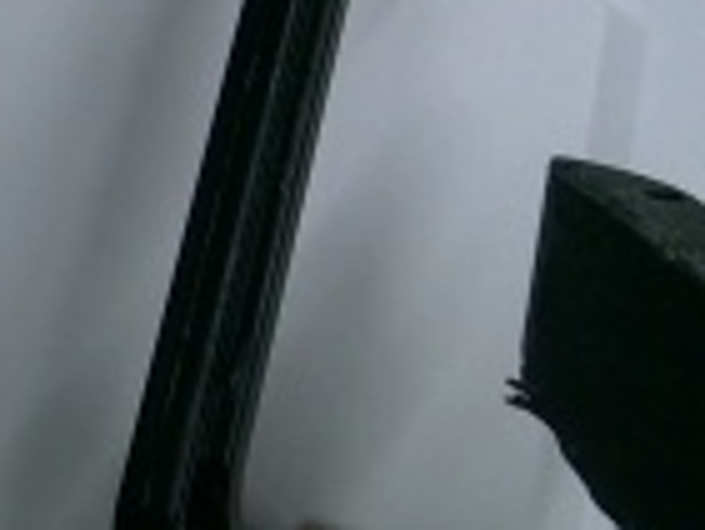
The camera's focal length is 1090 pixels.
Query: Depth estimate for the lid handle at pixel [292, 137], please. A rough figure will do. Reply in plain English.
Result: About 4 in.
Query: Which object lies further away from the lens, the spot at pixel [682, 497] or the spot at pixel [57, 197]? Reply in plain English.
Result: Looks like the spot at pixel [57, 197].
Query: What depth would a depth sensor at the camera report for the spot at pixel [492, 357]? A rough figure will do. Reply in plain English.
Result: It's 6 in away.
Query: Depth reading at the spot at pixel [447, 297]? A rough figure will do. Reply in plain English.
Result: Maybe 6 in.
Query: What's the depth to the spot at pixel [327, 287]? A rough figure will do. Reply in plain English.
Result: It's 6 in away.
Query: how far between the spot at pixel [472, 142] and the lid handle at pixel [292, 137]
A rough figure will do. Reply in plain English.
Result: ~2 in
